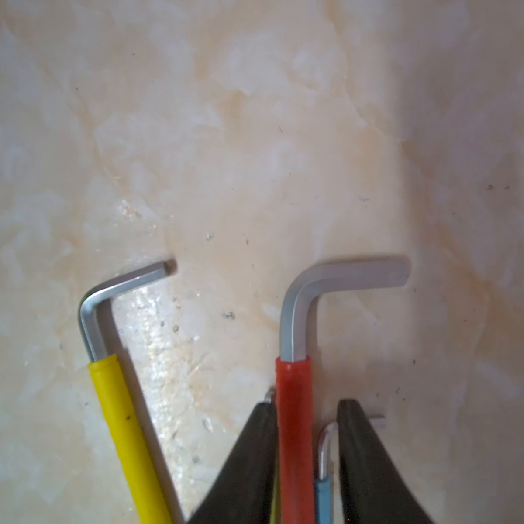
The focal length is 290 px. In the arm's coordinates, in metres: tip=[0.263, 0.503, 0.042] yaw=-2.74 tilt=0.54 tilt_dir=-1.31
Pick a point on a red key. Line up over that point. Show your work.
Red key: at (293, 380)
Going straight down, the gripper lands at: (301, 409)
Gap right in the picture ≈ -0.003 m
Gap up in the picture ≈ 0.009 m
Picture right, in the arm's axes = (cos(yaw), sin(yaw)) = (cos(-2.74), sin(-2.74)) = (-0.920, -0.391)
Picture up, in the arm's axes = (-sin(yaw), cos(yaw)) = (0.391, -0.920)
Move = gap right × picture right + gap up × picture up = -0.003 × (-0.920, -0.391) + 0.009 × (0.391, -0.920) = (0.006, -0.007) m
Target = tip + move = (0.263, 0.503) + (0.006, -0.007) = (0.269, 0.496) m
Distance to move = √(0.006² + (-0.007)²) = 0.009 m
Lined up to begin with (within 0.02 m)? 0.009 < 0.02, so yes
